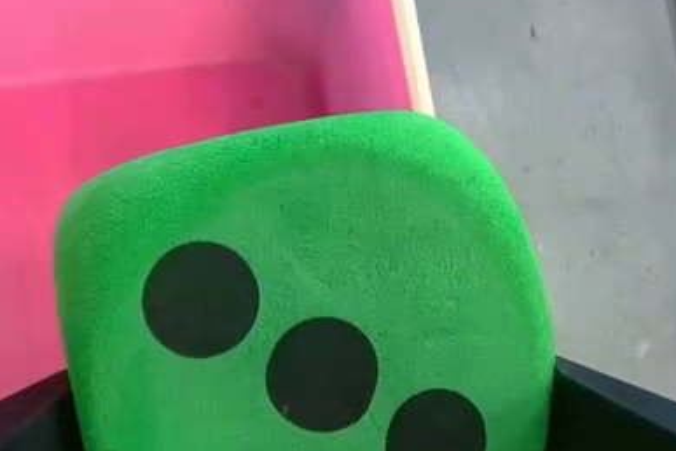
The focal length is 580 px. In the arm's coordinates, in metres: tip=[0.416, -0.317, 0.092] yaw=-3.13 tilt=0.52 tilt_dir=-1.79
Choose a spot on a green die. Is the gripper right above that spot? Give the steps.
Green die: at (306, 319)
Going straight down, the gripper lands at: (331, 390)
Error right in the image: about -0.009 m
Error up in the image: about 0.011 m
Image right, in the arm's axes = (cos(yaw), sin(yaw)) = (cos(-3.13), sin(-3.13)) = (-1.000, -0.012)
Image up, in the arm's axes = (-sin(yaw), cos(yaw)) = (0.012, -1.000)
Move = error right * image right + error up * image up = -0.009 * (-1.000, -0.012) + 0.011 * (0.012, -1.000) = (0.009, -0.011) m
New position = tip + move = (0.416, -0.317) + (0.009, -0.011) = (0.425, -0.328) m
Length of the move = sqrt(0.009^2 + (-0.011)^2) = 0.014 m
Lined up (within 0.02 m)? 0.014 < 0.02, so yes
